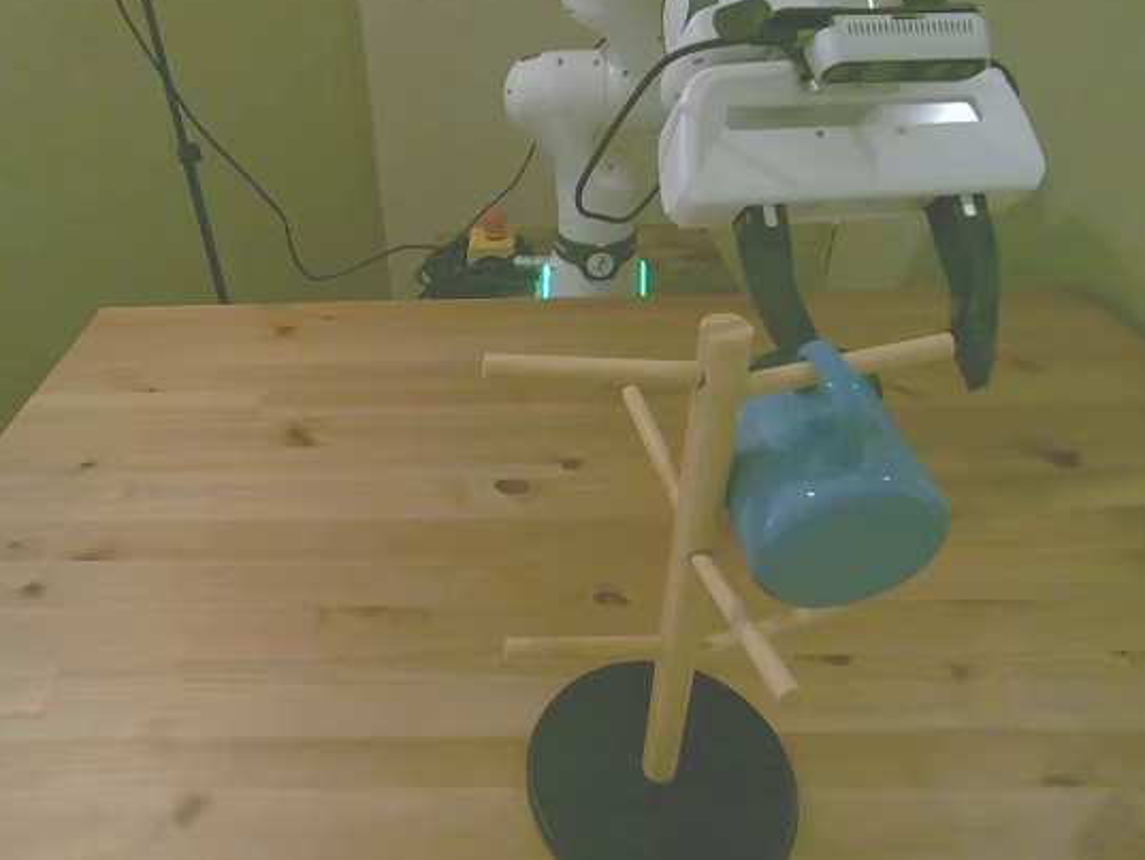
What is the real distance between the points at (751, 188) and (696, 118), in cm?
4.5
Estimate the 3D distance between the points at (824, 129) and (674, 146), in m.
0.077
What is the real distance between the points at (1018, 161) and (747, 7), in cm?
16.3
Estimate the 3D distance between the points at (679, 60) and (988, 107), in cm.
16.5
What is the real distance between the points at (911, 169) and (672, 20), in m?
0.208
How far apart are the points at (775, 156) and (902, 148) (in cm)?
7.0
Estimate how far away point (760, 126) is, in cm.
43.0
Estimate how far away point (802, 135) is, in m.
0.430
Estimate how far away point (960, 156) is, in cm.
43.5
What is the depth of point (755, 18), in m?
0.431
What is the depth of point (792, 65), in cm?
43.0
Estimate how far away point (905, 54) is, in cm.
45.1
